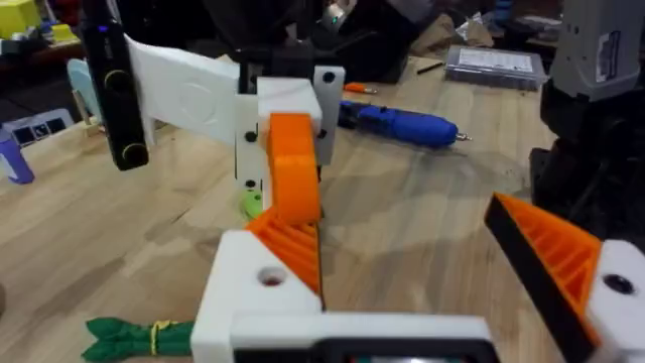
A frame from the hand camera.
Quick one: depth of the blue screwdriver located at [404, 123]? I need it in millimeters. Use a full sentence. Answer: As far as I can tell, the blue screwdriver located at [404, 123] is 558 millimetres from the camera.
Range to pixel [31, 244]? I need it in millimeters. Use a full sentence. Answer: In this image, the depth of pixel [31, 244] is roughly 392 millimetres.
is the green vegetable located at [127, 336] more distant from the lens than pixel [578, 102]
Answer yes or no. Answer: no
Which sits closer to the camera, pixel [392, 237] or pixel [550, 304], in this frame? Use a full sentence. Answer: Checking pixel [392, 237] against pixel [550, 304], the one with less depth is pixel [550, 304].
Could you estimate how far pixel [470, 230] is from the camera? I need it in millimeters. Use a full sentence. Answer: Pixel [470, 230] has a depth from the camera of 421 millimetres.
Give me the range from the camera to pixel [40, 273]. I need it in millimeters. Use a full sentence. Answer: The picture puts pixel [40, 273] at a depth of 361 millimetres.
